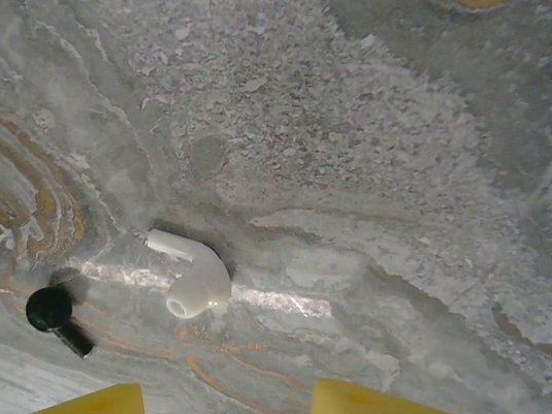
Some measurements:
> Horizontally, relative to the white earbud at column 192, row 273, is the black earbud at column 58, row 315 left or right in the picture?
Left
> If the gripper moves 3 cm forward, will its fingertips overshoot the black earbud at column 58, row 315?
Nope
